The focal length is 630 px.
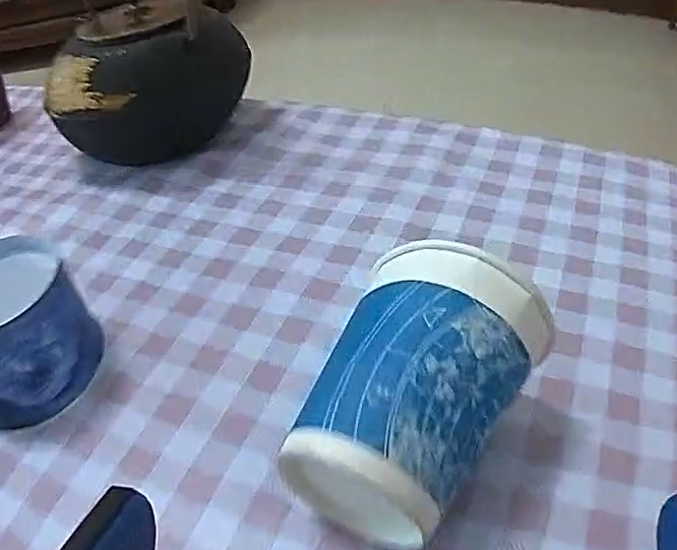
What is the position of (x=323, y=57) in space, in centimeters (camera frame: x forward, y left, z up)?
(178.5, 5.3, 64.9)

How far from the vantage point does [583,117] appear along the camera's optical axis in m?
1.43

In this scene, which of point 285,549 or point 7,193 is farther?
point 7,193

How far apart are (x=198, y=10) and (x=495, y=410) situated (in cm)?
29.2

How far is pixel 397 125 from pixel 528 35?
69.83 inches

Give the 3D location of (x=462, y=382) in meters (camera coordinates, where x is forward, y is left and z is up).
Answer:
(0.176, -0.036, -0.031)

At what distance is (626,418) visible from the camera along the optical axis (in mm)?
220

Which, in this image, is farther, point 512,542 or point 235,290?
point 235,290

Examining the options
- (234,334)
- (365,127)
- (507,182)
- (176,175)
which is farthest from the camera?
(365,127)

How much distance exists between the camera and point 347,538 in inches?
7.63

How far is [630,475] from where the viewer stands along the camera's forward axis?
0.20 metres

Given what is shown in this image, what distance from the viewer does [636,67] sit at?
1723 mm

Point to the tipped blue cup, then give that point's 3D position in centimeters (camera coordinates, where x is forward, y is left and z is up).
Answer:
(419, 393), at (17.1, -2.2, -3.3)

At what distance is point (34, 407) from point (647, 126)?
5.010 feet

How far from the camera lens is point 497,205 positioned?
0.34m

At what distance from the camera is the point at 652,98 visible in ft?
5.04

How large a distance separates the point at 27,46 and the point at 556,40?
1823 millimetres

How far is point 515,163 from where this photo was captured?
1.232ft
